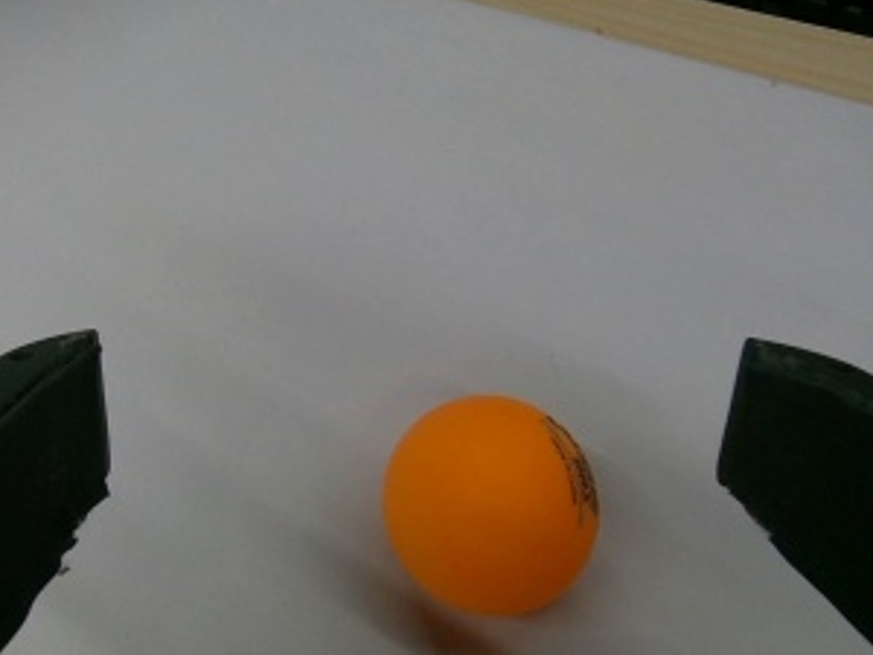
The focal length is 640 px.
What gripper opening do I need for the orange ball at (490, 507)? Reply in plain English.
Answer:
From the image, the width of the orange ball at (490, 507) is estimated at 39 mm.
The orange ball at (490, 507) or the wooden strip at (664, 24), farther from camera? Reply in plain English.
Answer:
Of the orange ball at (490, 507) and the wooden strip at (664, 24), the one sitting further away is the wooden strip.
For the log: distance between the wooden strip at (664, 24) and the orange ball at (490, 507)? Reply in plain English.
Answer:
Going straight from the wooden strip at (664, 24) to the orange ball at (490, 507) covers 231 mm.
